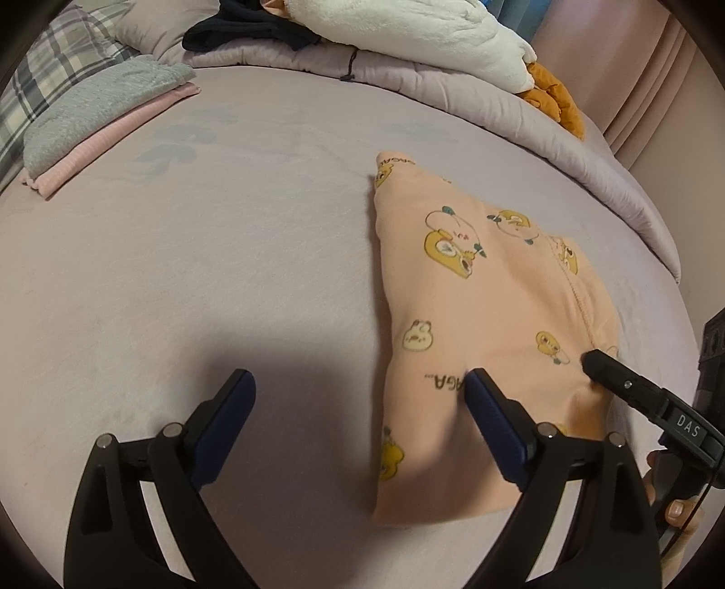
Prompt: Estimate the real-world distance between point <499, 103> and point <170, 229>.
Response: 0.443 m.

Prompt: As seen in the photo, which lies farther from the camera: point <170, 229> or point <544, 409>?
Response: Point <170, 229>.

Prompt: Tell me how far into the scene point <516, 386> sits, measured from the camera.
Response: 0.113 m.

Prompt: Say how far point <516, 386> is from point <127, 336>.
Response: 0.190 m.

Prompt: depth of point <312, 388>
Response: 0.119 m.

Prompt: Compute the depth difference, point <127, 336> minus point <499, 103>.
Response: -0.209 m.

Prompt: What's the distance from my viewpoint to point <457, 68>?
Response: 0.286 m.

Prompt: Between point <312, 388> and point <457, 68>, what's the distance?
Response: 0.439 m.

